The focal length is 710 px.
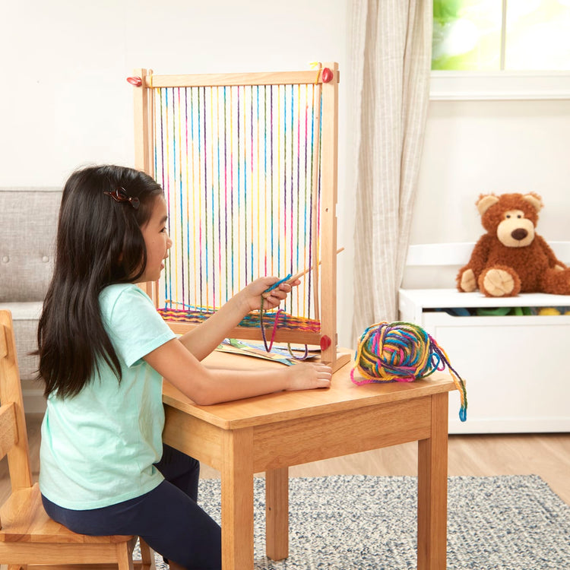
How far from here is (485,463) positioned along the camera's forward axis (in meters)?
2.44

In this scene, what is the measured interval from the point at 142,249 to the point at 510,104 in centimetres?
226

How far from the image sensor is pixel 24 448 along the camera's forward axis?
4.33 feet

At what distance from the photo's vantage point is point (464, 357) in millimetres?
2666

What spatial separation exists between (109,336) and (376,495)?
1.26m

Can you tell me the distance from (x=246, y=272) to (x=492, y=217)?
169cm

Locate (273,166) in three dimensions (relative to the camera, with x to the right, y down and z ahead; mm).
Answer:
(-23, -244, 1466)

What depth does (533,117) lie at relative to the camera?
3.04 m

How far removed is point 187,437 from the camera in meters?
1.21

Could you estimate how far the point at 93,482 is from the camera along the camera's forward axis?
45.9 inches

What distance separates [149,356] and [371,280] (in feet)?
6.27

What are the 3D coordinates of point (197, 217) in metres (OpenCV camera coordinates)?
(-0.19, -0.14, 1.54)

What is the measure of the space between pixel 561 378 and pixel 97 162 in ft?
6.65

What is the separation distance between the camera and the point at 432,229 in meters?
3.07

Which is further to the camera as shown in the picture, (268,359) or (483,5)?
(483,5)

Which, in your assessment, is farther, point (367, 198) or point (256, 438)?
point (367, 198)

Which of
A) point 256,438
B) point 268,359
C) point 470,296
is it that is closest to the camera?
point 256,438

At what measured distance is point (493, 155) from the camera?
3.04 meters

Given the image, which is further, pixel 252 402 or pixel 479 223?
pixel 479 223

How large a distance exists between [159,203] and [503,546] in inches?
50.6

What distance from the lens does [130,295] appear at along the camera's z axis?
3.90 feet

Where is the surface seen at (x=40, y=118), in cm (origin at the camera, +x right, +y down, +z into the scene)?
(-100, -68, 293)

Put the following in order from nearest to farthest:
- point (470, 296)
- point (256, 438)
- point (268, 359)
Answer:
point (256, 438), point (268, 359), point (470, 296)
